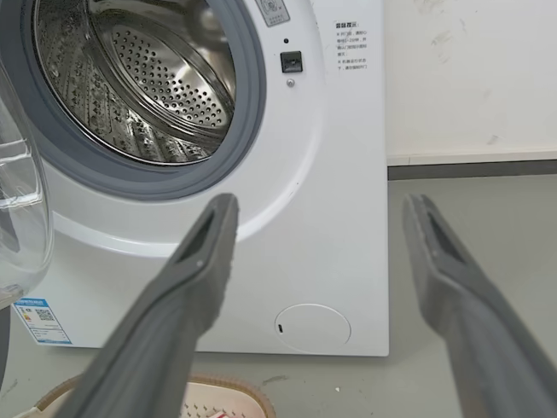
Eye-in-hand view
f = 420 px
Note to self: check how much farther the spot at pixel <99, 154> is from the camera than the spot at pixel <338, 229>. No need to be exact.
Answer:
Around 8 centimetres.
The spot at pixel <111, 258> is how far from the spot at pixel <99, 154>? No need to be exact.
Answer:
Around 15 centimetres.
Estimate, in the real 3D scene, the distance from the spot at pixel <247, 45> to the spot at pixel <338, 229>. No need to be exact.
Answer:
Around 24 centimetres.
